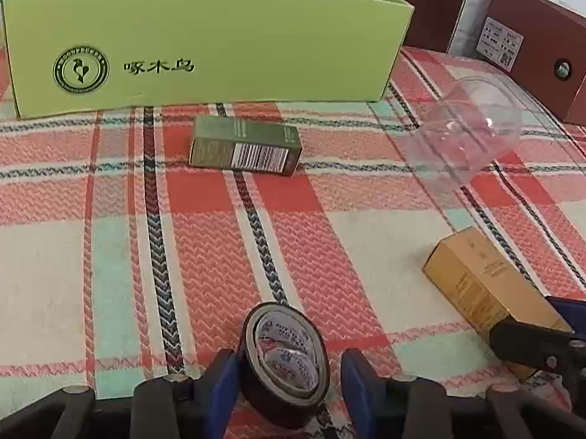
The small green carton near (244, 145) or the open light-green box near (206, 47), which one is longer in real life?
The open light-green box.
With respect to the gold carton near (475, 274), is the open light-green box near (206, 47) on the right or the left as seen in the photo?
Left.
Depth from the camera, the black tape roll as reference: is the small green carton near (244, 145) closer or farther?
Farther.
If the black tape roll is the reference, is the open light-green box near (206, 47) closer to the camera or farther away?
Farther.
